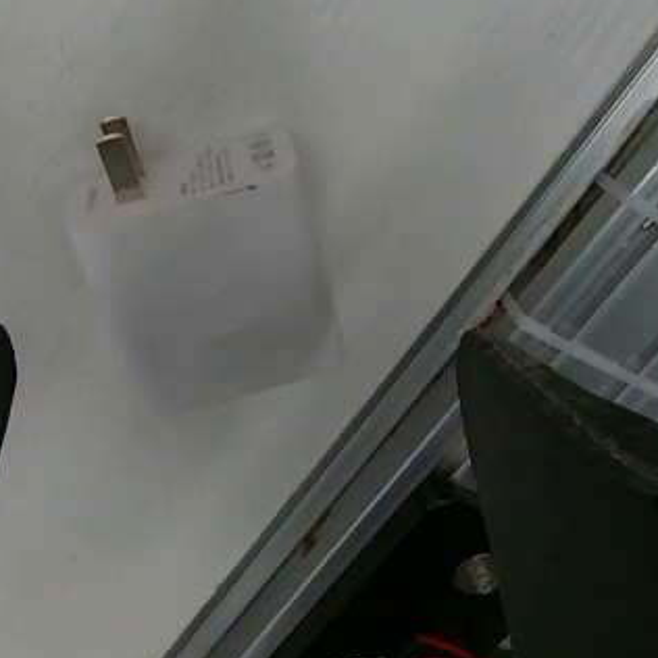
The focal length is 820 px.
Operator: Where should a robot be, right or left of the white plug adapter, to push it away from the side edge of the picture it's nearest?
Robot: left
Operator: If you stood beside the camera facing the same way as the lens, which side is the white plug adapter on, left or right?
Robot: left
